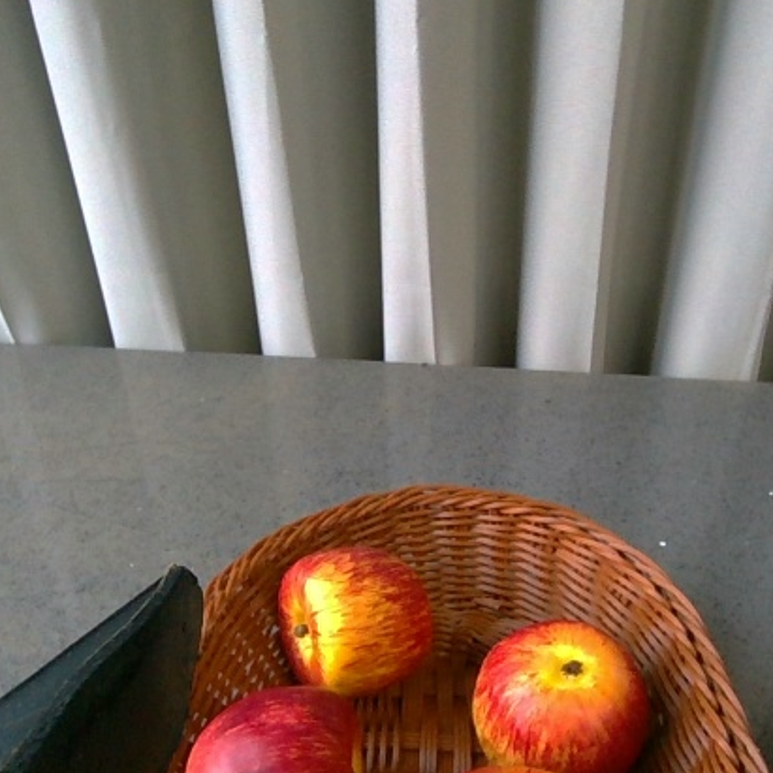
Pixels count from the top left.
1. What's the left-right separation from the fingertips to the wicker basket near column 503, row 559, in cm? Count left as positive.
-3.1
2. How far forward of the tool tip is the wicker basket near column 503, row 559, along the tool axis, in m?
0.235
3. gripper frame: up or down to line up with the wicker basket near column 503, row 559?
down
